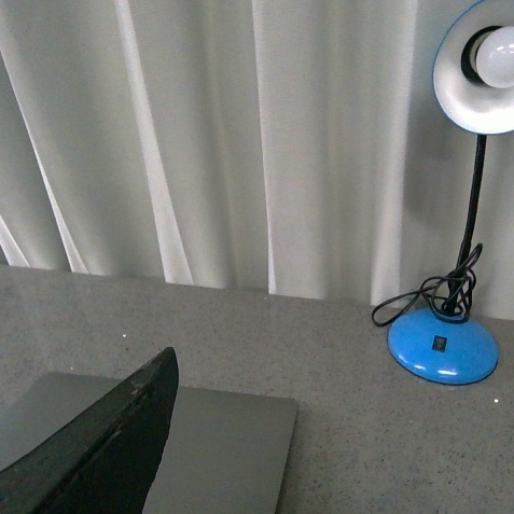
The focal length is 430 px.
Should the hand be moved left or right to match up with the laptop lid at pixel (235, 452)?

Left.

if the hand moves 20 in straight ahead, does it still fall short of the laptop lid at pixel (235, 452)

No.

